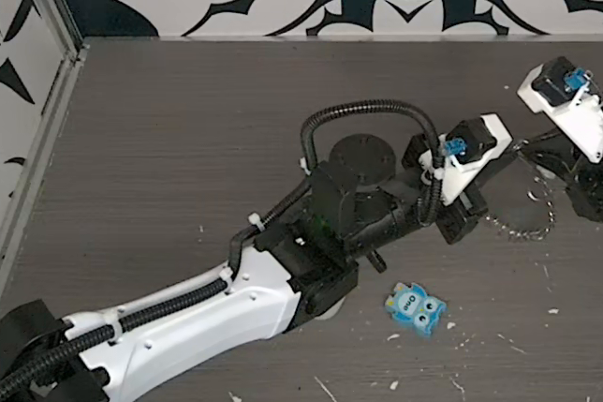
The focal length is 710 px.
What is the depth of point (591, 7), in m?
1.228
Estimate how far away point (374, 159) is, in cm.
59.0
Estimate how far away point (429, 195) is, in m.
0.659
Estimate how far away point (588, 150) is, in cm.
61.3
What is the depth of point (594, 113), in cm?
59.8
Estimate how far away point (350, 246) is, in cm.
63.1
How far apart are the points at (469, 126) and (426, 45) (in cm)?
63.6
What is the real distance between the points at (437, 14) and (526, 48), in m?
0.170
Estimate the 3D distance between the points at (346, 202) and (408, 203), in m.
0.093
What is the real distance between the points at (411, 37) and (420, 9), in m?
0.058
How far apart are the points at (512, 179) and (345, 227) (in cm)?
21.6
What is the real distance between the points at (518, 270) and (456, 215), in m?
0.347
